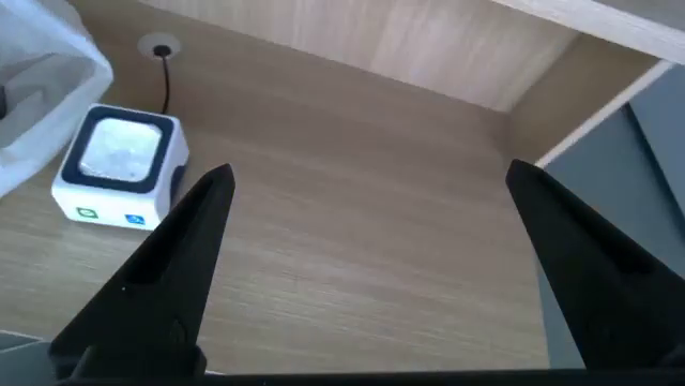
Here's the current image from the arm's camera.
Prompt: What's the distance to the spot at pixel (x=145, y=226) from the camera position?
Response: About 37.7 centimeters.

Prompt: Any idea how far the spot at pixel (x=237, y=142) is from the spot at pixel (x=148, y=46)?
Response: About 20.9 centimeters.

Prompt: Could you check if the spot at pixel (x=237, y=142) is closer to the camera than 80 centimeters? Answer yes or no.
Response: Yes.

